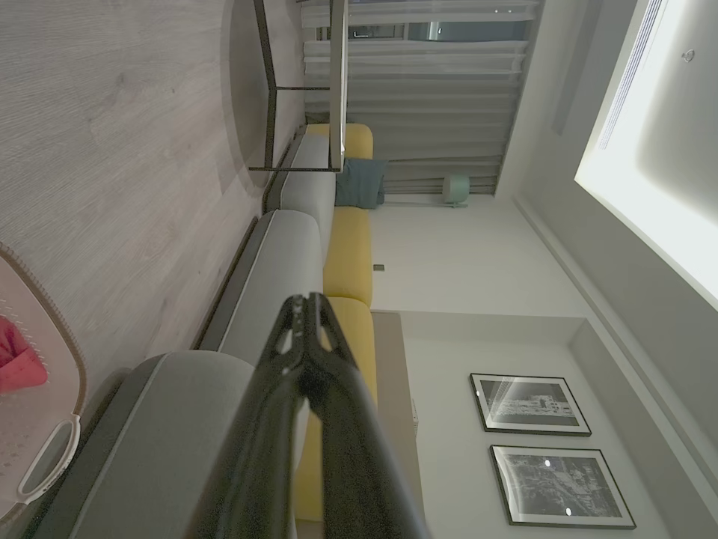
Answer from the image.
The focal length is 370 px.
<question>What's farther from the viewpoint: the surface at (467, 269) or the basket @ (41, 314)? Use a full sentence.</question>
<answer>Comparing the basket @ (41, 314) and the surface at (467, 269), the more distant object is the surface at (467, 269).</answer>
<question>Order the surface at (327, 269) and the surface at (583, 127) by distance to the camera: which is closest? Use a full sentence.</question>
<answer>Between the surface at (583, 127) and the surface at (327, 269), the nearer to the camera turns out to be the surface at (327, 269).</answer>
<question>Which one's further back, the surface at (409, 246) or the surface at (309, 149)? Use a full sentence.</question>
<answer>Measured from the camera, the farther of the surface at (409, 246) and the surface at (309, 149) is the surface at (409, 246).</answer>
